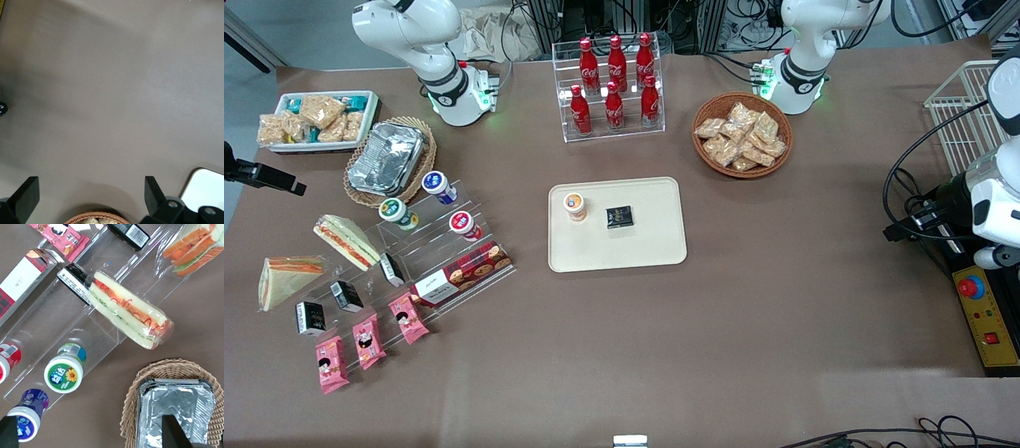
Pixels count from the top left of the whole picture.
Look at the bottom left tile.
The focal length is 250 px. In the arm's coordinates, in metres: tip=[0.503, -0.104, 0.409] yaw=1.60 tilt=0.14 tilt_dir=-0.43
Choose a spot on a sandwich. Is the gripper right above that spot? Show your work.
Sandwich: at (212, 227)
Going straight down, the gripper lands at: (115, 309)
Error right in the image ≈ 0.122 m
Error up in the image ≈ 0.132 m
Image right, in the arm's axes = (cos(yaw), sin(yaw)) = (cos(1.60), sin(1.60)) = (-0.029, 1.000)
Image up, in the arm's axes = (-sin(yaw), cos(yaw)) = (-1.000, -0.029)
Move = error right × image right + error up × image up = 0.122 × (-0.029, 1.000) + 0.132 × (-1.000, -0.029) = (-0.136, 0.118) m
New position = tip + move = (0.503, -0.104) + (-0.136, 0.118) = (0.367, 0.014) m
Length of the move = √((-0.136)² + 0.118²) = 0.180 m
Lined up (within 0.02 m)? 0.180 ≥ 0.02, so no
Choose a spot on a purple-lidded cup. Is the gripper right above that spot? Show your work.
Purple-lidded cup: at (28, 415)
Going straight down, the gripper lands at: (115, 309)
Error right in the image ≈ -0.134 m
Error up in the image ≈ -0.134 m
Image right, in the arm's axes = (cos(yaw), sin(yaw)) = (cos(1.60), sin(1.60)) = (-0.029, 1.000)
Image up, in the arm's axes = (-sin(yaw), cos(yaw)) = (-1.000, -0.029)
Move = error right × image right + error up × image up = -0.134 × (-0.029, 1.000) + (-0.134) × (-1.000, -0.029) = (0.138, -0.130) m
New position = tip + move = (0.503, -0.104) + (0.138, -0.130) = (0.641, -0.234) m
Length of the move = √(0.138² + (-0.130)²) = 0.190 m
Lined up (within 0.02 m)? 0.190 ≥ 0.02, so no
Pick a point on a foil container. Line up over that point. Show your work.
Foil container: at (174, 400)
Going straight down, the gripper lands at: (115, 309)
Error right in the image ≈ 0.130 m
Error up in the image ≈ -0.198 m
Image right, in the arm's axes = (cos(yaw), sin(yaw)) = (cos(1.60), sin(1.60)) = (-0.029, 1.000)
Image up, in the arm's axes = (-sin(yaw), cos(yaw)) = (-1.000, -0.029)
Move = error right × image right + error up × image up = 0.130 × (-0.029, 1.000) + (-0.198) × (-1.000, -0.029) = (0.194, 0.136) m
New position = tip + move = (0.503, -0.104) + (0.194, 0.136) = (0.697, 0.032) m
Length of the move = √(0.194² + 0.136²) = 0.237 m
Lined up already (within 0.02 m)? 0.237 ≥ 0.02, so no
